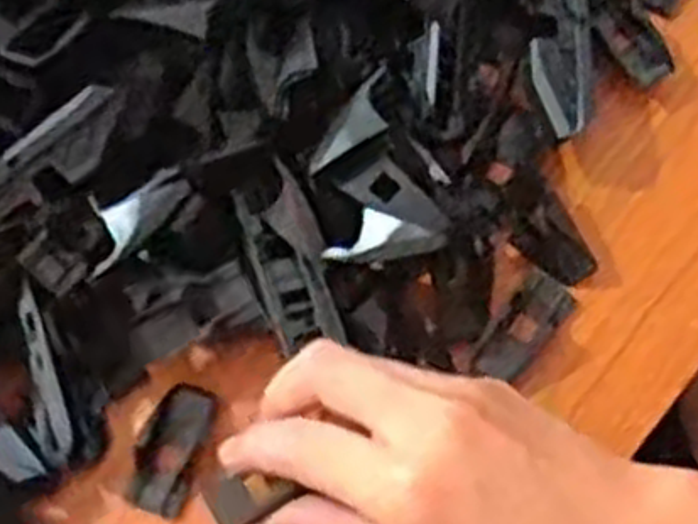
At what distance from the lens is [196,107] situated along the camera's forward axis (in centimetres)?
37.8

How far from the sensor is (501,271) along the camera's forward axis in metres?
0.39

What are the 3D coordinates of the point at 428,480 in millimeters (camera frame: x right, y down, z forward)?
(22, 59, 318)

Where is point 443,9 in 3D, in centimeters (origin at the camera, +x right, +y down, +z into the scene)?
(3.2, -8.3, 39.1)

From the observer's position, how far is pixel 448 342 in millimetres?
386

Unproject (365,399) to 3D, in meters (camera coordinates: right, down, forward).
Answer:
(0.005, 0.040, 0.339)

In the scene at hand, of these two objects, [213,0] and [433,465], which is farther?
[213,0]

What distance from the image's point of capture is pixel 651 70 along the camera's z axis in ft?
1.33

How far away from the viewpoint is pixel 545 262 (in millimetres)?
394

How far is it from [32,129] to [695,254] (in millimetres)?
218

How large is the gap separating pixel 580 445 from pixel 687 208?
10.7 cm

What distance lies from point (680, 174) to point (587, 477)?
0.13 meters

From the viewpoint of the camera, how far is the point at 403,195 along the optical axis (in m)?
0.37

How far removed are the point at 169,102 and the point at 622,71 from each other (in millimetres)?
156

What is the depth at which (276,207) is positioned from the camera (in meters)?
0.39

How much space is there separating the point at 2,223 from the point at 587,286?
0.621ft

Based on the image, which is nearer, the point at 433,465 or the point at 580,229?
the point at 433,465

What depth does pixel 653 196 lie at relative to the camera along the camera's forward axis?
40.5cm

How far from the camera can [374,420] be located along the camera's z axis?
0.34 metres

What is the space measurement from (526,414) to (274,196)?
0.361ft
